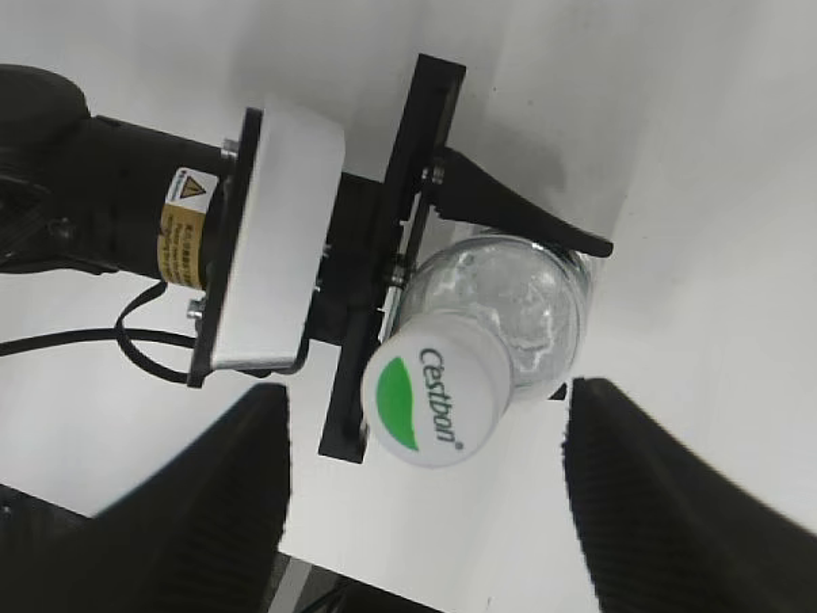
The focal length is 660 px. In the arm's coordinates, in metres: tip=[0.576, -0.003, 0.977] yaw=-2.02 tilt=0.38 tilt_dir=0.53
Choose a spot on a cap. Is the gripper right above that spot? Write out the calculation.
Cap: pixel (431, 391)
Going straight down, the gripper lands at: (460, 387)
Offset right in the image ~ -0.006 m
Offset up in the image ~ -0.001 m
Image right, in the arm's axes = (cos(yaw), sin(yaw)) = (cos(-2.02), sin(-2.02)) = (-0.434, -0.901)
Image up, in the arm's axes = (-sin(yaw), cos(yaw)) = (0.901, -0.434)
Move = offset right * image right + offset up * image up = -0.006 * (-0.434, -0.901) + (-0.001) * (0.901, -0.434) = (0.002, 0.006) m
Target = tip + move = (0.576, -0.003) + (0.002, 0.006) = (0.578, 0.003) m
Length of the move = sqrt(0.002**2 + 0.006**2) = 0.006 m
Lined up (within 0.02 m)? 0.006 < 0.02, so yes
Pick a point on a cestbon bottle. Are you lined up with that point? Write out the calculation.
Cestbon bottle: pixel (522, 308)
Going straight down, the gripper lands at: (460, 387)
Offset right in the image ~ 0.002 m
Offset up in the image ~ 0.002 m
Image right, in the arm's axes = (cos(yaw), sin(yaw)) = (cos(-2.02), sin(-2.02)) = (-0.434, -0.901)
Image up, in the arm's axes = (-sin(yaw), cos(yaw)) = (0.901, -0.434)
Move = offset right * image right + offset up * image up = 0.002 * (-0.434, -0.901) + 0.002 * (0.901, -0.434) = (0.001, -0.003) m
Target = tip + move = (0.576, -0.003) + (0.001, -0.003) = (0.577, -0.006) m
Length of the move = sqrt(0.001**2 + (-0.003)**2) = 0.003 m
Lined up (within 0.02 m)? 0.003 < 0.02, so yes
